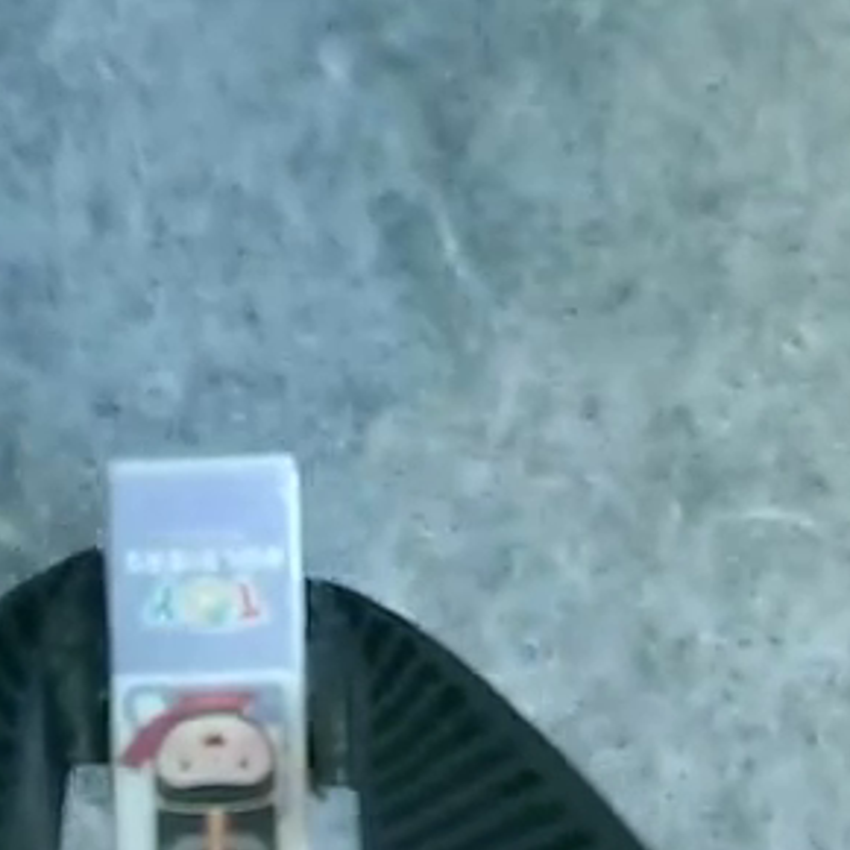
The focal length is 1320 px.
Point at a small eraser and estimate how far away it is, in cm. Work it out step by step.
Location: (209, 602)
Edge pixels: (116, 756), (306, 751)
Size in pixels = √((306 − 116)² + (756 − 751)²) = 190 px
Physical size ≈ 1.6 cm
Distance = focal length × physical size ÷ size in pixels = 1320 × 1.6 ÷ 190 = 11.1 cm
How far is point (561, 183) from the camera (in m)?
0.142
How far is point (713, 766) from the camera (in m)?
0.155
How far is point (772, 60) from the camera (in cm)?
14.4
